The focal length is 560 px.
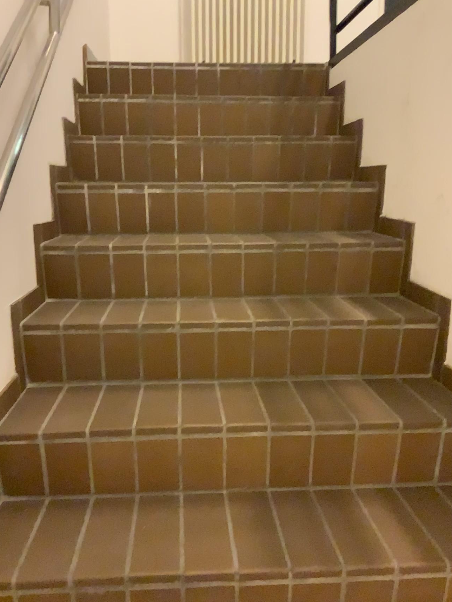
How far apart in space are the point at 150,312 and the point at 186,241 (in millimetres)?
289

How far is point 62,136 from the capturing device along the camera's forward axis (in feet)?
7.17

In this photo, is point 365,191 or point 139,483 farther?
point 365,191

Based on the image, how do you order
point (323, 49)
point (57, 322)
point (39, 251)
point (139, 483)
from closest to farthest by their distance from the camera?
point (139, 483) < point (57, 322) < point (39, 251) < point (323, 49)

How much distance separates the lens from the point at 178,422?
1341 mm

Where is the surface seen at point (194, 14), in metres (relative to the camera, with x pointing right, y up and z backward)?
(-0.21, 1.90, -3.69)

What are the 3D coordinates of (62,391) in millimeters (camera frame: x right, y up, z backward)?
(-436, -241, -1496)

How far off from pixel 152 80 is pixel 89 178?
2.43ft

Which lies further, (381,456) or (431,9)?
(431,9)

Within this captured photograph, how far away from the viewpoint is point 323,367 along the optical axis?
1607 mm

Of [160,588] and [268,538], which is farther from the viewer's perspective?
[268,538]

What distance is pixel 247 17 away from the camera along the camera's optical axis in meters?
3.67

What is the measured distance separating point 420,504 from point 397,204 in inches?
39.5

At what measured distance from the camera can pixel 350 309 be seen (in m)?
1.67

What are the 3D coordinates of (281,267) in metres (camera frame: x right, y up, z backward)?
(0.18, 0.11, -1.81)

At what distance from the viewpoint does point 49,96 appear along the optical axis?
77.4 inches

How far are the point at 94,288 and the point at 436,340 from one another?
1.05 metres

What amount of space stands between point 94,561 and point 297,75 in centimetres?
242

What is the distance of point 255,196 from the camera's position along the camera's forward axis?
80.0 inches

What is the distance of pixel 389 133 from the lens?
6.42 ft

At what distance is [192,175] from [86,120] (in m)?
0.61

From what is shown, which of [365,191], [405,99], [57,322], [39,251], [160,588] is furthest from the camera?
[365,191]

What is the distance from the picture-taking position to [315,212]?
6.73 ft
